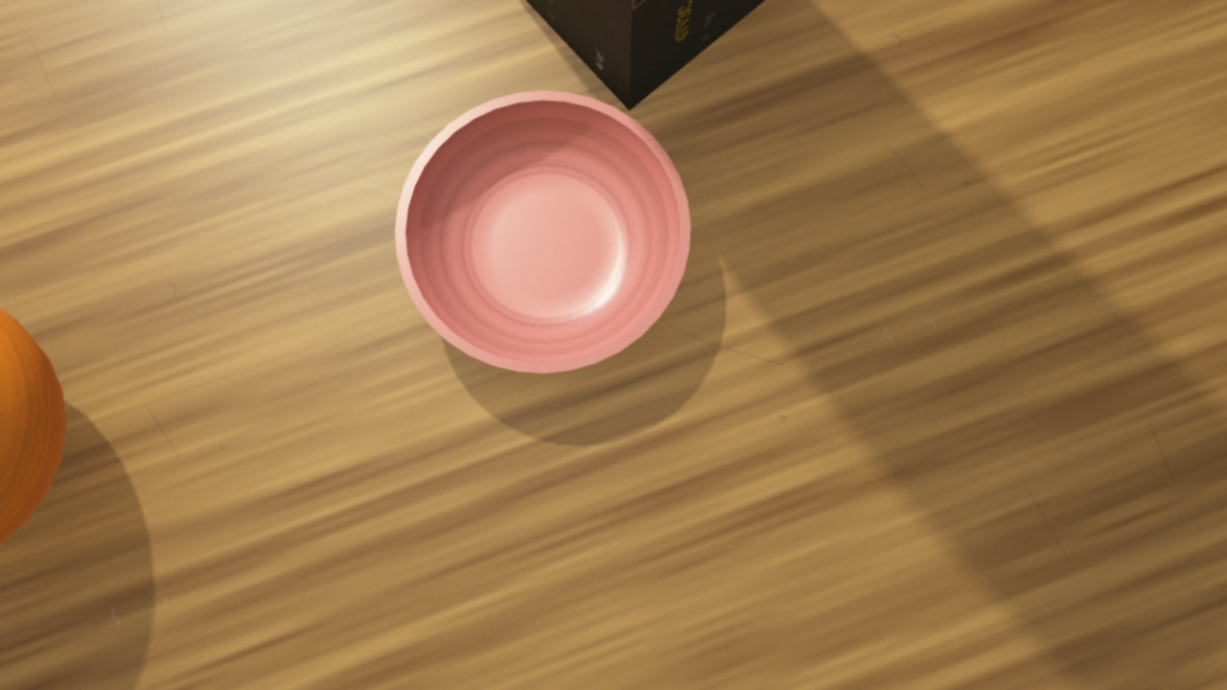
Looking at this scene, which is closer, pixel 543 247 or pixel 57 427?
pixel 57 427

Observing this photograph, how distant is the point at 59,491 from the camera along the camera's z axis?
328 millimetres

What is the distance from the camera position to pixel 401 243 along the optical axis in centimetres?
32.2

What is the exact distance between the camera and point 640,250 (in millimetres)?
336

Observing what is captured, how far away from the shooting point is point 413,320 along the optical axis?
1.111ft

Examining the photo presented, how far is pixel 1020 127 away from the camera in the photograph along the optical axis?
35.1 centimetres

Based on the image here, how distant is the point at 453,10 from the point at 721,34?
87 millimetres

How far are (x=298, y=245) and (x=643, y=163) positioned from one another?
10.9cm

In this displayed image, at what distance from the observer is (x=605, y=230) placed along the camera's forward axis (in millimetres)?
340

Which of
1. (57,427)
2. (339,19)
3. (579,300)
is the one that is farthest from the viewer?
(339,19)

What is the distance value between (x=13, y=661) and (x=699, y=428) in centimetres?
20.8

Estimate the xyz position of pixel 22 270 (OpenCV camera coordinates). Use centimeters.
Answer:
(-18.2, -2.3, 34.2)

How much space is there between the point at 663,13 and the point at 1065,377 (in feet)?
0.53

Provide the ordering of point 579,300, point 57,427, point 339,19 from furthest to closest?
point 339,19
point 579,300
point 57,427

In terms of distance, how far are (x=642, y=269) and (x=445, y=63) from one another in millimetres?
95

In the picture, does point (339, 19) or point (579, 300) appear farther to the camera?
point (339, 19)

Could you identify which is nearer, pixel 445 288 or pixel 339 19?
pixel 445 288

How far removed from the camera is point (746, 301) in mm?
340

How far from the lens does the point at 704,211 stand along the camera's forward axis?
346 millimetres

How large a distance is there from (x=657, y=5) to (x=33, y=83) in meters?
0.20

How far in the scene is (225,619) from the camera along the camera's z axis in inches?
12.60

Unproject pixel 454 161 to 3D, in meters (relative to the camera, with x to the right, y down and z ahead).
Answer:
(-0.048, -0.055, 0.335)

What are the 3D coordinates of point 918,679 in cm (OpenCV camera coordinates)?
(8.7, 9.5, 31.6)
